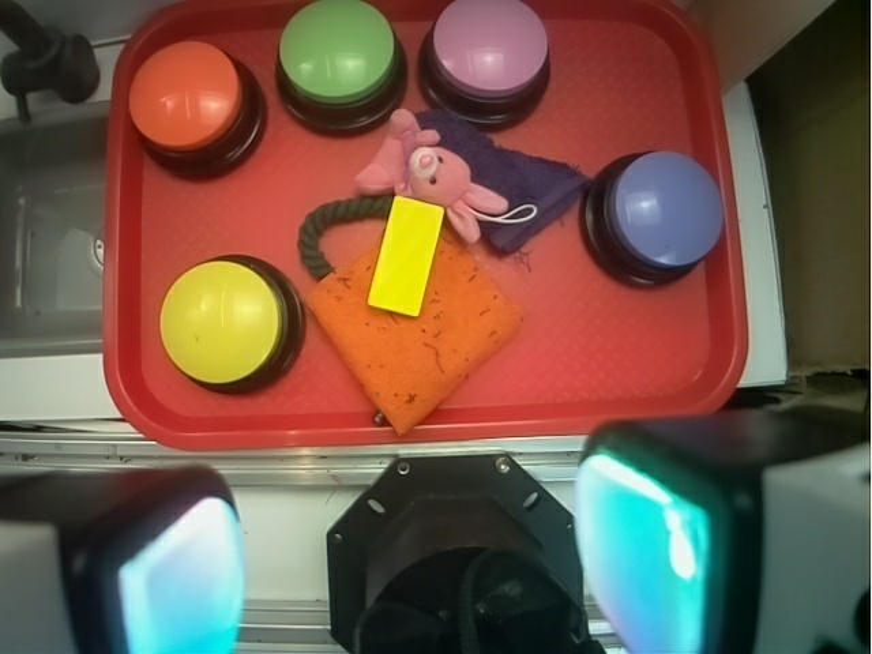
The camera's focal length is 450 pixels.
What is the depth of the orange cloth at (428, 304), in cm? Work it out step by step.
True size ≈ 10.3 cm
Endpoints: (349, 369), (480, 263)
Apparent size = √((480 - 349)² + (369 - 263)²) = 169 px
Distance from the camera = focal length · true size / apparent size = 450 · 10.3 / 169 = 27.4 cm
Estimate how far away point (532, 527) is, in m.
0.26
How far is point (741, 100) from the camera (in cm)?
30.7
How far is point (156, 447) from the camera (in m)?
0.28
